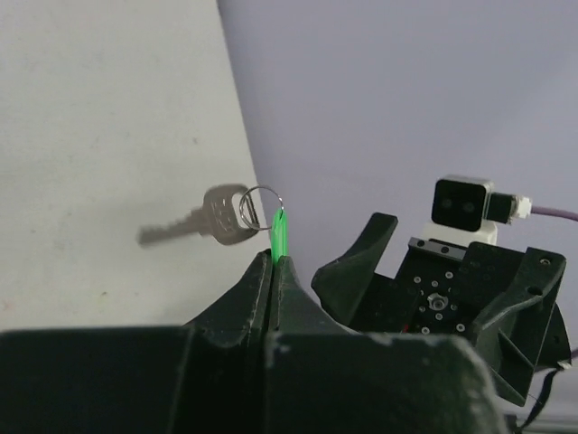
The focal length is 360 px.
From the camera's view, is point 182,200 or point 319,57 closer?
point 182,200

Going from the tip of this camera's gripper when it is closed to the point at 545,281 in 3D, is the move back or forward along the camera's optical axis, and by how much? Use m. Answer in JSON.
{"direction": "forward", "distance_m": 0.065}

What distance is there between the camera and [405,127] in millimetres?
694

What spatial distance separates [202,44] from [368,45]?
1.092ft

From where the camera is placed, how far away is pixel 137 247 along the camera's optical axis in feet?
1.580

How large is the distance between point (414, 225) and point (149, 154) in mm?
506

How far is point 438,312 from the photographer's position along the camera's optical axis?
26.5 centimetres

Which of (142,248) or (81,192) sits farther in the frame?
(142,248)

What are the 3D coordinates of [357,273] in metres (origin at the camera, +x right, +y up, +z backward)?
(0.052, -0.039, -0.263)

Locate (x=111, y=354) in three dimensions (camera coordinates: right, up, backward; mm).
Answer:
(-16, -12, -32)

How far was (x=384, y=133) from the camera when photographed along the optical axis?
711 millimetres

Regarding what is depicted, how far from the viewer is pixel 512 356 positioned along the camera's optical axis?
20.8 centimetres

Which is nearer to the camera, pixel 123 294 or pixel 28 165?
pixel 28 165

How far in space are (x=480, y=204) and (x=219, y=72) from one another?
631mm

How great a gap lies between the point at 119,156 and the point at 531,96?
67.7cm

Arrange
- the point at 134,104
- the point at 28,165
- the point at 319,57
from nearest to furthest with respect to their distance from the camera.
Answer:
1. the point at 28,165
2. the point at 134,104
3. the point at 319,57

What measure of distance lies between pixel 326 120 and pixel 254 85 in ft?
0.637

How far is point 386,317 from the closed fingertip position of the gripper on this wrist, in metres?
0.151

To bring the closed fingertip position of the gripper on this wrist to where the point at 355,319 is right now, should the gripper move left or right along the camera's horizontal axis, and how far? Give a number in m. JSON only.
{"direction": "right", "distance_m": 0.057}

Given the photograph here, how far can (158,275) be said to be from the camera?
1.653 feet

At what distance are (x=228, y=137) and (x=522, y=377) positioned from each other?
641 millimetres

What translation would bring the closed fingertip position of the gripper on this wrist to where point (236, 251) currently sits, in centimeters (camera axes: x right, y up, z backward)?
(-9.2, -4.1, -52.8)

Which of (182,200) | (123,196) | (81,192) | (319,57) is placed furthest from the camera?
(319,57)

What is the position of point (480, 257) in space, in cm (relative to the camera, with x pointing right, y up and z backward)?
(14.4, -2.7, -26.3)

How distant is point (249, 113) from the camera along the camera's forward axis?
0.822 metres

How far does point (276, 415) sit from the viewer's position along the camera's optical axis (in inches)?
1.14

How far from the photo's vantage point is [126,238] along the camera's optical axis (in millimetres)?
468
